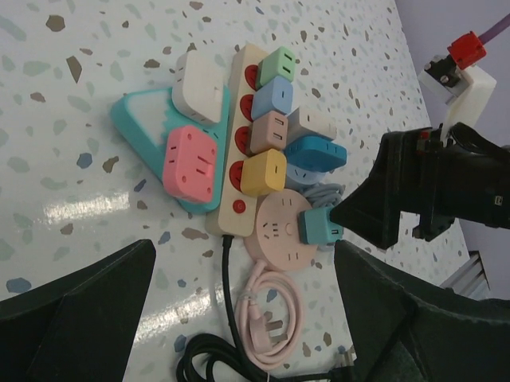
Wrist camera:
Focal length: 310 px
- How far do I need to slide sideways to line up with the round pink power hub at (273, 243), in inches?
- right: 1 inch
- how much distance between gripper fingers and the teal cube plug at (280, 63)
I need it in inches.
- around 11 inches
- Estimate how much forward motion is left before the fingertips draw level with the round pink power hub at (273, 243). I need it in inches.
- around 5 inches
